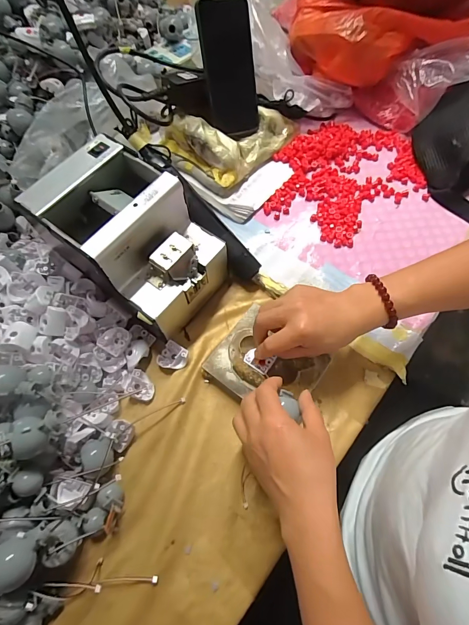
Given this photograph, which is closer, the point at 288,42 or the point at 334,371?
the point at 334,371

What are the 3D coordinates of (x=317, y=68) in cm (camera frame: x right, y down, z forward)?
(14.1, -41.6, 58.3)

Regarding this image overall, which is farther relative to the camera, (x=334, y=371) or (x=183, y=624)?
(x=334, y=371)

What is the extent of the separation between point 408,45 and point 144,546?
764 mm

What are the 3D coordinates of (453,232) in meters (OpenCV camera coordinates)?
(0.313, -0.114, 0.490)

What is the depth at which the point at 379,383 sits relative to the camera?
15.82 inches

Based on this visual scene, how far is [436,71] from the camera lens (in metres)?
0.523

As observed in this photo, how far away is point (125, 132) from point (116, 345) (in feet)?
0.926

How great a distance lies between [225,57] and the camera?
52.1 centimetres

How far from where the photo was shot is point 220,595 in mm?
322

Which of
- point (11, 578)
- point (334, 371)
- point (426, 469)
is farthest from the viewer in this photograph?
point (334, 371)

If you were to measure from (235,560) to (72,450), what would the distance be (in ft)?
0.650

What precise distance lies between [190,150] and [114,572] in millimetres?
546

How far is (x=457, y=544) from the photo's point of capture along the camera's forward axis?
15.7 centimetres

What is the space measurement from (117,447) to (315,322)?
0.253 metres

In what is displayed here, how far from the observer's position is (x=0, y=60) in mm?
567

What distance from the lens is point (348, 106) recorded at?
0.611 metres

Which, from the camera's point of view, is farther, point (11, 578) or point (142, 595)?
point (142, 595)

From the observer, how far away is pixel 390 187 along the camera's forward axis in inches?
20.82

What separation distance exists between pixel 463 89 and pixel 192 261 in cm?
51.3

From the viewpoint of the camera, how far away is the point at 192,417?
39.4 cm

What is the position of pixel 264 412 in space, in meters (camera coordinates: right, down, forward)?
(0.026, 0.089, 0.302)

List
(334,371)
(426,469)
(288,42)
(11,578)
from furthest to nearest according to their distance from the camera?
(288,42)
(334,371)
(11,578)
(426,469)
